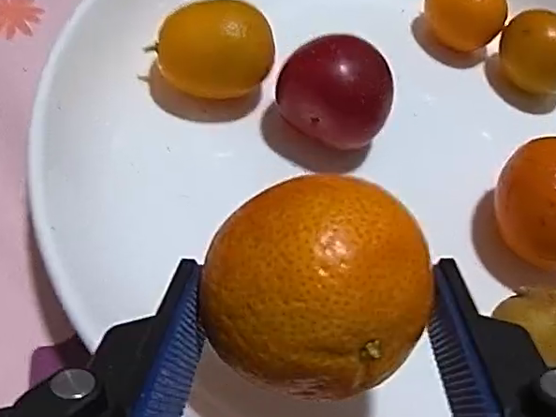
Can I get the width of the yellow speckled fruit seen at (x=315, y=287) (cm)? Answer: 4.3 centimeters
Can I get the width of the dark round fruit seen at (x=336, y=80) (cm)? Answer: 3.7 centimeters
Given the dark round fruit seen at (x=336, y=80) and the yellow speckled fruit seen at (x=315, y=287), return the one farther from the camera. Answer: The dark round fruit
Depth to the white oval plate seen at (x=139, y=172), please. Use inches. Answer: 7.0 inches
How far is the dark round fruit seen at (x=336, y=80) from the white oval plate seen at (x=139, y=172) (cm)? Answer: 6.9 centimeters
